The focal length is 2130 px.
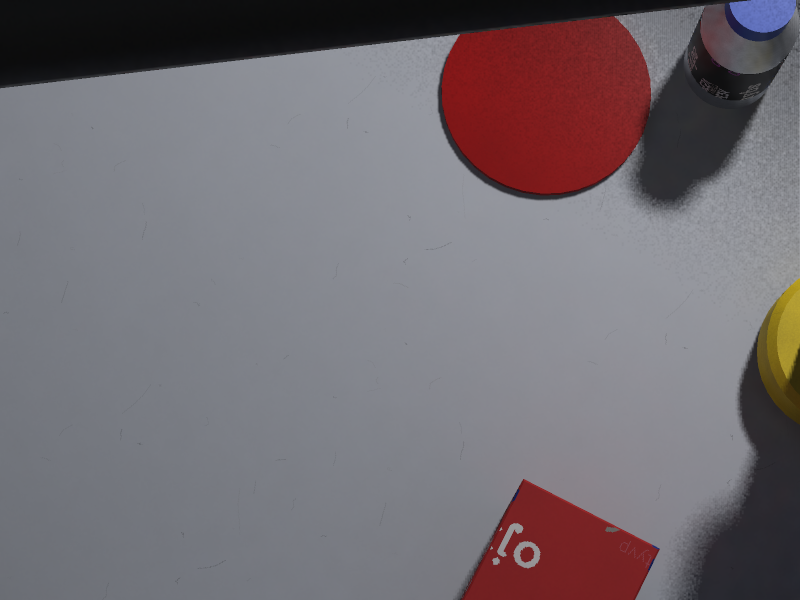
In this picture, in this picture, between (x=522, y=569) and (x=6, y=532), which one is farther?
(x=6, y=532)

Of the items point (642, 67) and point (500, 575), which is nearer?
point (500, 575)

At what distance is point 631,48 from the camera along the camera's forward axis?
1046 millimetres

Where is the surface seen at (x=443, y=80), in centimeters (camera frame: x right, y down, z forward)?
(2.1, -10.7, 104.2)

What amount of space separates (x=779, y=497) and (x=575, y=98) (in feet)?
0.708

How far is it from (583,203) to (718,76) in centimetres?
9.0

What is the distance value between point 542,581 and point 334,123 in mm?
283

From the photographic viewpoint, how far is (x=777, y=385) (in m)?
0.989

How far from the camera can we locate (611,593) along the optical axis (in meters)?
0.862

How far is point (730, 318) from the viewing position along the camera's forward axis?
3.361 ft

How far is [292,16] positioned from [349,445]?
22.43 inches

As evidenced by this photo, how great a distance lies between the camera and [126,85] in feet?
3.429

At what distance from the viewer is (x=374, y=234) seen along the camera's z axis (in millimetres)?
1032

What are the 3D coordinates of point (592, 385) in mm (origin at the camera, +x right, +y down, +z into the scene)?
(92, 41, 1018)

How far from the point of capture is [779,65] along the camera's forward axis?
0.993 m

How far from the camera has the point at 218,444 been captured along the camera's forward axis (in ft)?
3.320

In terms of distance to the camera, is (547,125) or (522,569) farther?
(547,125)

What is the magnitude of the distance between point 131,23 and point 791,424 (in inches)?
24.25

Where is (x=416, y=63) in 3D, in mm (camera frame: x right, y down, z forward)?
(8, -116, 1048)

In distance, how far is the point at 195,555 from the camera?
1.002 m

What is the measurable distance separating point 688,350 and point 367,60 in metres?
0.211
